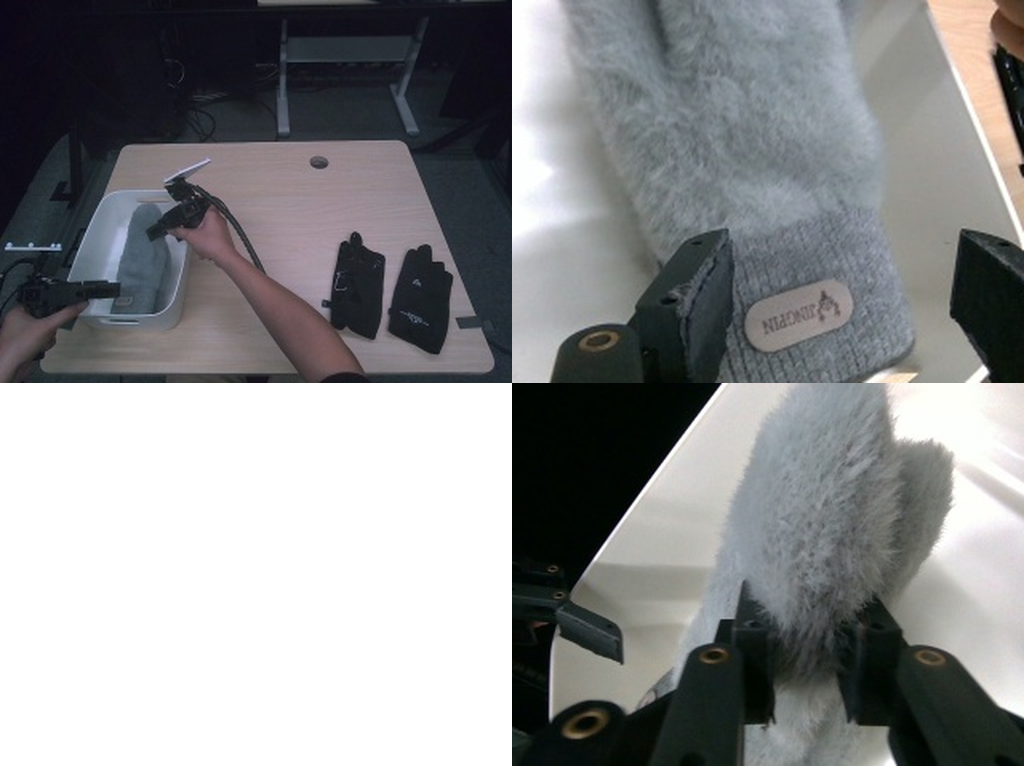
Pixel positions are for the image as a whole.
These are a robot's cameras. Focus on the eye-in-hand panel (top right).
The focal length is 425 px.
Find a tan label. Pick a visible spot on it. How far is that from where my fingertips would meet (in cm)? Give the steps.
Where the fingertips would meet: at (846, 258), depth ≈ 11.2 cm
Tan label: at (800, 315), depth ≈ 15.5 cm
Ahead = object depth - fingertip depth = 15.5 - 11.2 = 4.3 cm
Right of the fingertips ≈ -1.3 cm
Down from the fingertips ≈ 2.3 cm
Total distance = sqrt(ahead^2 + right^2 + down^2) = sqrt(4.3^2 + (-1.3)^2 + 2.3^2) = 5.0 cm
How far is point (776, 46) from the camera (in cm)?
16.6
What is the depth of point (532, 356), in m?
0.15
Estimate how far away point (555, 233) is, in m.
0.16
